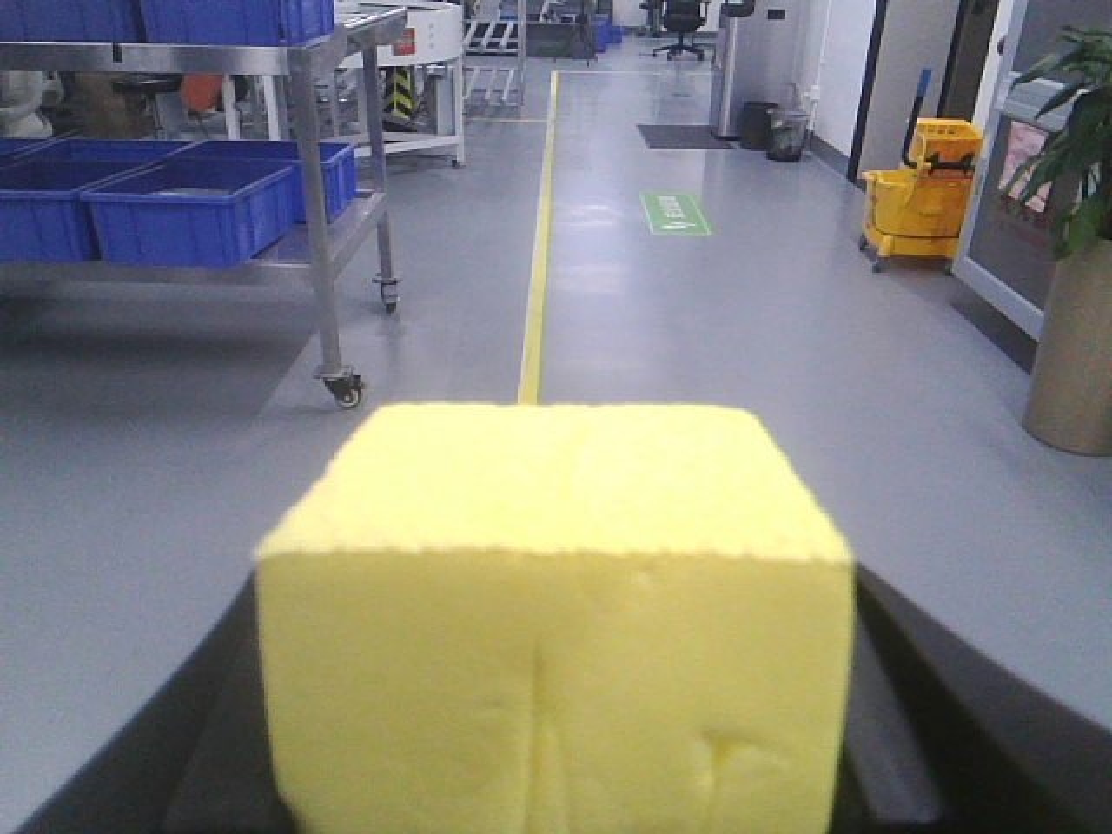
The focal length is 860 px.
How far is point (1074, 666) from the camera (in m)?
1.430
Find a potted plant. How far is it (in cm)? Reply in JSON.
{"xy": [1078, 296], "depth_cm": 190.9}
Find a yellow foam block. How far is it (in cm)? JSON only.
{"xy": [556, 608], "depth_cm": 7.7}
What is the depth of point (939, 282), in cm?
311.7
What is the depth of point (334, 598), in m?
0.076
